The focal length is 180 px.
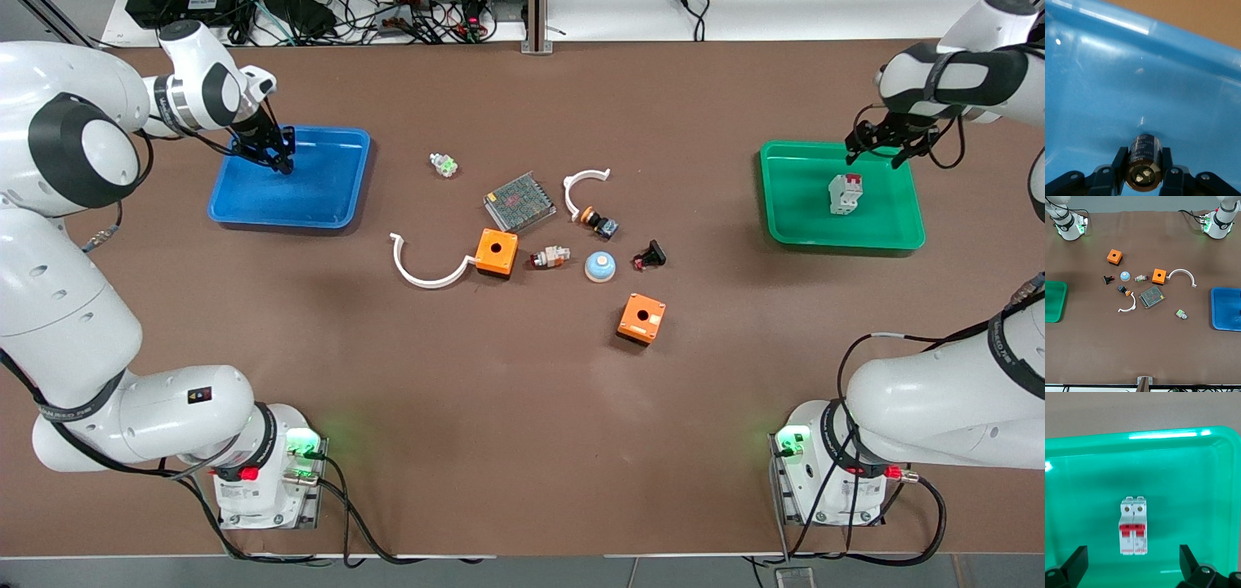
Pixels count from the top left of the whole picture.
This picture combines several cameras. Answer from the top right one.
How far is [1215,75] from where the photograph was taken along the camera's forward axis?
16.5 centimetres

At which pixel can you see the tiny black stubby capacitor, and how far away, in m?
[1144, 161], 0.129 m

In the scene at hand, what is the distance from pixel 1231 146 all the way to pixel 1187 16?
0.460 ft

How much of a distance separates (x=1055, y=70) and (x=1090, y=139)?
7.6cm

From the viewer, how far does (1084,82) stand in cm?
17.3

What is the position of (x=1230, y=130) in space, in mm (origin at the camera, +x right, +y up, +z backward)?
(92, -35, -177)

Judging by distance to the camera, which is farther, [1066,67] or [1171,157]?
[1066,67]

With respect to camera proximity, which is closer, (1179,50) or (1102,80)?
(1179,50)

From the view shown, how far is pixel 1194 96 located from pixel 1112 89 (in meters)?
0.08

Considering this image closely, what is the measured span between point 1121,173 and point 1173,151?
7.0 centimetres

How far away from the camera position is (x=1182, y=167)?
12.6 cm

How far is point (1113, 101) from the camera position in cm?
17.6

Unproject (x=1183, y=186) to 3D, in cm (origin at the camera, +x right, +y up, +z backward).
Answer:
(2.4, -5.2, -10.0)

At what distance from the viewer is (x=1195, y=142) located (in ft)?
0.60

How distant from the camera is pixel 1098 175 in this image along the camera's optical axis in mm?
115

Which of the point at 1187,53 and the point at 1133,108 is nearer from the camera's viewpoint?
the point at 1187,53

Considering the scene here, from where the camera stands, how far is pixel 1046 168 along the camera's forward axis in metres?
0.20

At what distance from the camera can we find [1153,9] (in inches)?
6.15
